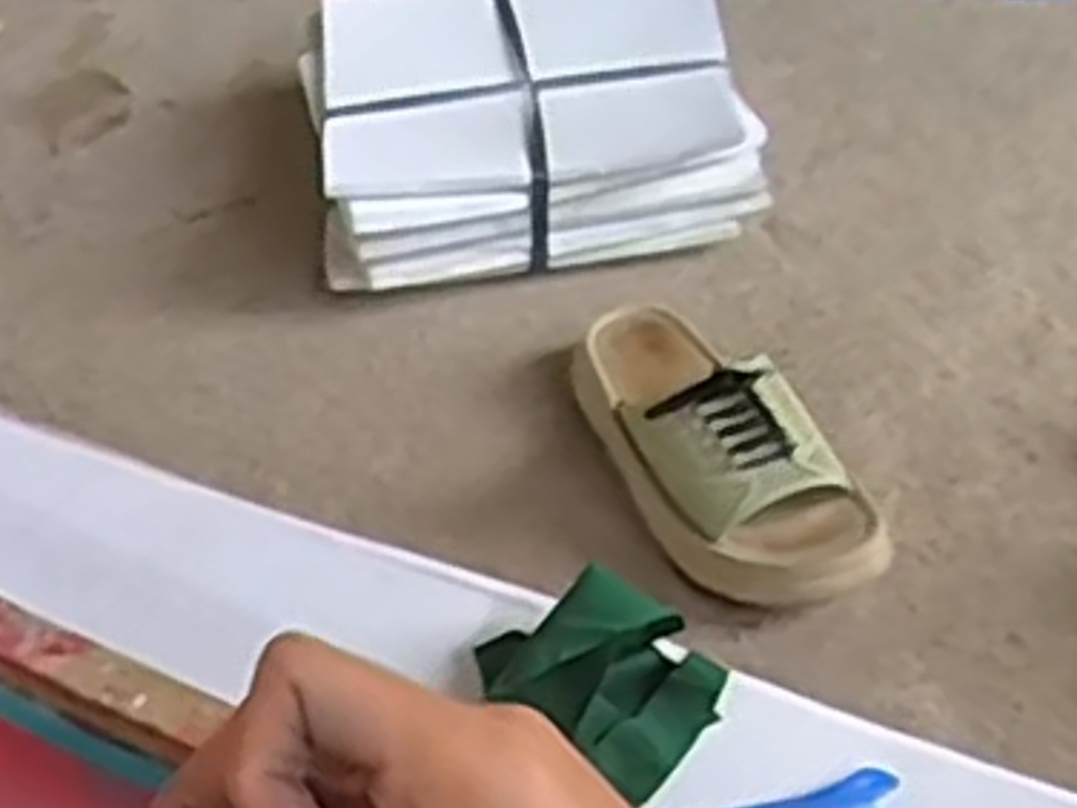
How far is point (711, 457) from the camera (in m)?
0.87
